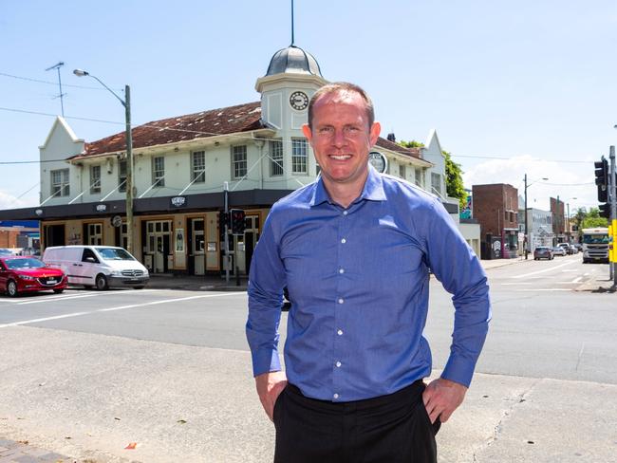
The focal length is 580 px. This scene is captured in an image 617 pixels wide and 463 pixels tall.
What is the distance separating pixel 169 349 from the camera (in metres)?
8.76

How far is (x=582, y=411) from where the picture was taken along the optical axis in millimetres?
5277

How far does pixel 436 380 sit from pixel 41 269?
68.1 ft

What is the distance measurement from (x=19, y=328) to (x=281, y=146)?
58.9 ft

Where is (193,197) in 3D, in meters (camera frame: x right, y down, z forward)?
(-5.47, -1.60, 27.45)

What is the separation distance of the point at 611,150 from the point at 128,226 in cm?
2009

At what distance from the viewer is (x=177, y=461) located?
4.38 metres

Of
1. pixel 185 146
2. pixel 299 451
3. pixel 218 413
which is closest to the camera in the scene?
pixel 299 451

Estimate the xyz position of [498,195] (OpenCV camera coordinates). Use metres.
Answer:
(22.24, -4.16, 67.62)

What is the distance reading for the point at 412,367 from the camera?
2.20 meters

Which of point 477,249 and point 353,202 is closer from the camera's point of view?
point 353,202

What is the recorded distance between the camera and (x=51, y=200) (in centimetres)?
3688

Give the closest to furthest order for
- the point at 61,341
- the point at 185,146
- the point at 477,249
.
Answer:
the point at 61,341
the point at 185,146
the point at 477,249

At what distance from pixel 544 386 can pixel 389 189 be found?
4.80 m

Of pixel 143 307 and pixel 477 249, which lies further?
pixel 477 249

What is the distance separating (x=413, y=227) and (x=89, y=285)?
22782 millimetres

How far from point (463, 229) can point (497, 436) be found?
4452cm

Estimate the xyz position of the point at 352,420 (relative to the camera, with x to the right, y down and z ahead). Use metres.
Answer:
(0.16, 0.70, 2.13)

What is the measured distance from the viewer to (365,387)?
213cm

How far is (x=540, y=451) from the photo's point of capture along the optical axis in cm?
432

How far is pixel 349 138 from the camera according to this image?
90.5 inches

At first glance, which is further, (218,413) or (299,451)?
(218,413)

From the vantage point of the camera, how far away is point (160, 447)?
4.68m
